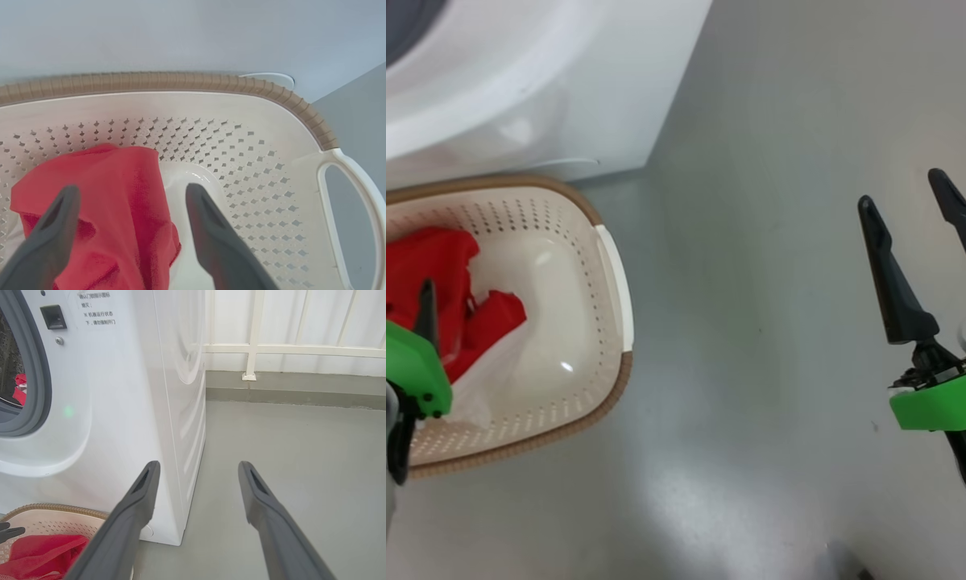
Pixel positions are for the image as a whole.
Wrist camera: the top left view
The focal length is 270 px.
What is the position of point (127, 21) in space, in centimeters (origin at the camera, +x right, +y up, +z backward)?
(-3.9, 7.3, -16.0)

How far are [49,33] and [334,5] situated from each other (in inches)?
7.23

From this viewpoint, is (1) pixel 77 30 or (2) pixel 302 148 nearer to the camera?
(1) pixel 77 30

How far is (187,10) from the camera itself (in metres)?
0.17

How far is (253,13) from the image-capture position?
18.7 cm

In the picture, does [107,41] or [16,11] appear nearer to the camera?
[16,11]

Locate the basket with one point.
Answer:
(110,82)

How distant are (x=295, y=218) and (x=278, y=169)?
3.7 centimetres

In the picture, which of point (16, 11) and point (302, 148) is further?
point (302, 148)

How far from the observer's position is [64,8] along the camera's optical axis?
0.449ft

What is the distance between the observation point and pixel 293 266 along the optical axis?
209 mm

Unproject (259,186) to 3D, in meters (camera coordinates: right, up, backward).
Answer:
(0.052, -0.034, -0.231)

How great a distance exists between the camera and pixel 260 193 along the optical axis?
0.751 ft

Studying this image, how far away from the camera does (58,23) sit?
145mm

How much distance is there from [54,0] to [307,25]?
17.3 centimetres

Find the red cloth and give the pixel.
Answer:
(120, 242)

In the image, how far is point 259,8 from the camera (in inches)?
7.22

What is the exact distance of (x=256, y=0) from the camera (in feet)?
0.58

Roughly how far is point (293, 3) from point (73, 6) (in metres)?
0.13
